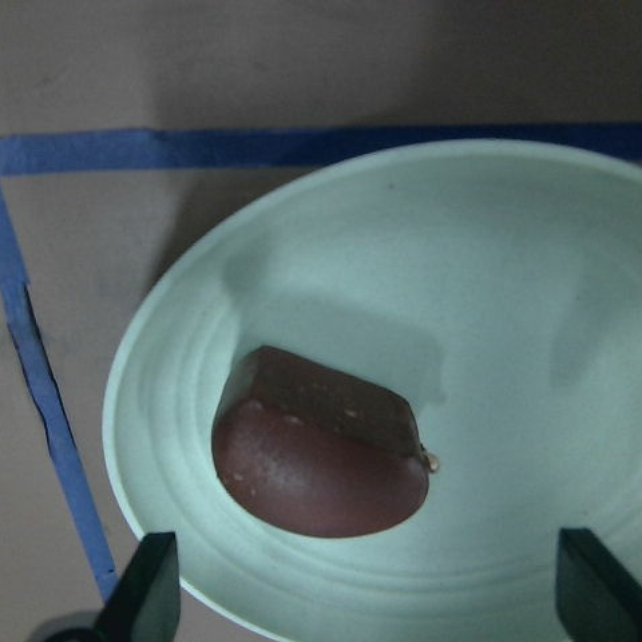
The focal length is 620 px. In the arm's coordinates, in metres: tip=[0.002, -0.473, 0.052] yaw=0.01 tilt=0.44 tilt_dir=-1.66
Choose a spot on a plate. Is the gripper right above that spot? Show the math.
Plate: at (542, 293)
Where the gripper would land: (362, 514)
Gap right in the picture ≈ 0.050 m
Gap up in the picture ≈ 0.048 m
Picture right, in the arm's axes = (cos(yaw), sin(yaw)) = (cos(0.01), sin(0.01)) = (1.000, 0.010)
Picture up, in the arm's axes = (-sin(yaw), cos(yaw)) = (-0.010, 1.000)
Move = gap right · picture right + gap up · picture up = 0.050 · (1.000, 0.010) + 0.048 · (-0.010, 1.000) = (0.050, 0.049) m
Target = tip + move = (0.002, -0.473) + (0.050, 0.049) = (0.052, -0.424) m
Distance to move = √(0.050² + 0.049²) = 0.070 m
Lined up (within 0.02 m)? 0.070 ≥ 0.02, so no
